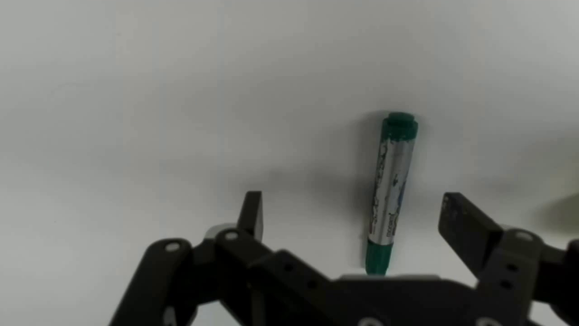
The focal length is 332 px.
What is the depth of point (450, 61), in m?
0.184
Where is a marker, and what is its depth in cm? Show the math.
Location: (390, 190)
Edges: (373, 191), (403, 196)
Size in the image = sqrt((403 - 373)^2 + (196 - 191)^2) = 30 px
Actual size: about 1.8 cm
Distance from the camera = focal length * actual size / size in the image = 332 * 1.8 / 30 = 19.9 cm
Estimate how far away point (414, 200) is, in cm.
22.4
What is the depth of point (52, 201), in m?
0.232
